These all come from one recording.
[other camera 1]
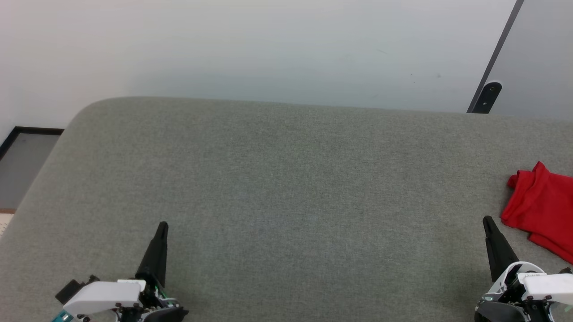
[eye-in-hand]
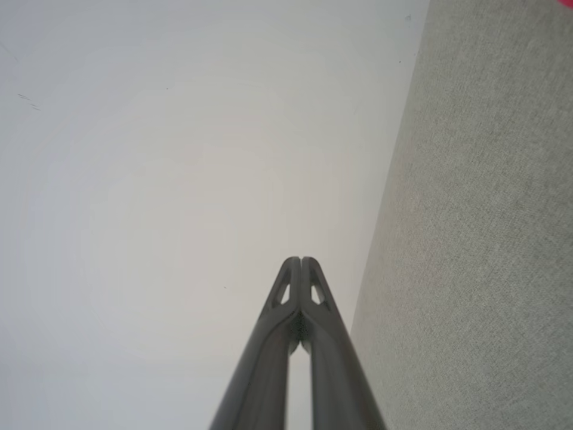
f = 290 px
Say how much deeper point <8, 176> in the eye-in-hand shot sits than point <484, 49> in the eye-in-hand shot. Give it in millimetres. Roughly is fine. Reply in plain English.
The additional distance from the camera to point <8, 176> in the eye-in-hand shot, beyond point <484, 49> in the eye-in-hand shot, is 329 millimeters.

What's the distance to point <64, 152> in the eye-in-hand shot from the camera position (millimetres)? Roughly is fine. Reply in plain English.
The range from the camera to point <64, 152> in the eye-in-hand shot is 505 millimeters.

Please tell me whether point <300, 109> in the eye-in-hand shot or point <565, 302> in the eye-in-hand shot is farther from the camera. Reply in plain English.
Checking point <300, 109> in the eye-in-hand shot against point <565, 302> in the eye-in-hand shot, the farther from the camera turns out to be point <300, 109> in the eye-in-hand shot.

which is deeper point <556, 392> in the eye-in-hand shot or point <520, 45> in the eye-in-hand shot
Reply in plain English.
Measured from the camera, the farther of point <556, 392> in the eye-in-hand shot and point <520, 45> in the eye-in-hand shot is point <520, 45> in the eye-in-hand shot.

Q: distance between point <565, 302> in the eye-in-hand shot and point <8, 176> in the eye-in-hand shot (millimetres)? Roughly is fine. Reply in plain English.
The estimated distance from point <8, 176> in the eye-in-hand shot to point <565, 302> in the eye-in-hand shot is 736 millimeters.

